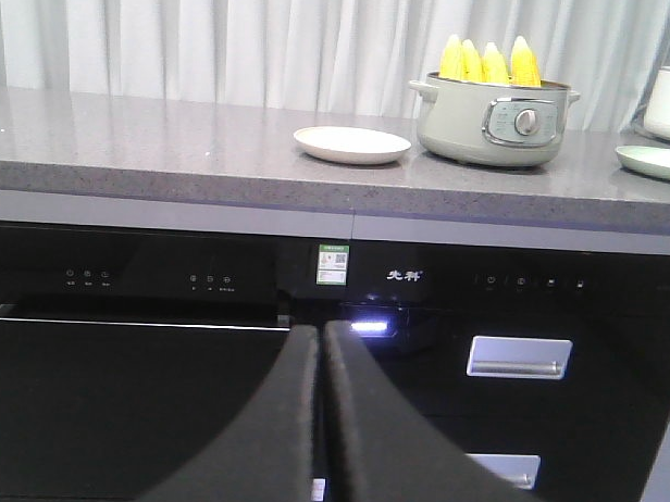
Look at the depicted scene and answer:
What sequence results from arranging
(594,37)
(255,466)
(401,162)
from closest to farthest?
(255,466)
(401,162)
(594,37)

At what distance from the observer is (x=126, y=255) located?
2.551 feet

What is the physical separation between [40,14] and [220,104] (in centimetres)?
45.9

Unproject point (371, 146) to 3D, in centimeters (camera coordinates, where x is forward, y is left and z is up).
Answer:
(95.1, -6.5, 18.6)

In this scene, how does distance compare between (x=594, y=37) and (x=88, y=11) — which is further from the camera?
(x=594, y=37)

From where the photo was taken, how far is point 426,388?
2.994 feet

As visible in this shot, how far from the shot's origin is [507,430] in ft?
3.152

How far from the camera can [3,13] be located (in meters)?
1.206

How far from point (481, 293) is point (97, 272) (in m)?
0.577

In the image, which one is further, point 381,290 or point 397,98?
point 397,98

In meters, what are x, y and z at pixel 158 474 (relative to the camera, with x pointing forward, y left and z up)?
(0.928, 0.298, -0.376)

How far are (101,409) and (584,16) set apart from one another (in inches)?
52.59

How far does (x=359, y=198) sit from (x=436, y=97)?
259 mm

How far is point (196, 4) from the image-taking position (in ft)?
3.991

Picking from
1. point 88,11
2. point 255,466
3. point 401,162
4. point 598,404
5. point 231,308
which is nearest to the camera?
point 255,466

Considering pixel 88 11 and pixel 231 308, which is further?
pixel 88 11

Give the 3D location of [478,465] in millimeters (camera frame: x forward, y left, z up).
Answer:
(69, -18, -27)

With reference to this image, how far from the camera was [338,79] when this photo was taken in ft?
4.262

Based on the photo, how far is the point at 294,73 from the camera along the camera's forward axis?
1.289 m

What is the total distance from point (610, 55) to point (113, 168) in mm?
1195

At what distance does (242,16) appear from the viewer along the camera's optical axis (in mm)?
1233

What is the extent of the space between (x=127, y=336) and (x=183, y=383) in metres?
0.119

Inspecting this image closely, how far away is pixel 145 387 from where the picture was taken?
0.858 meters
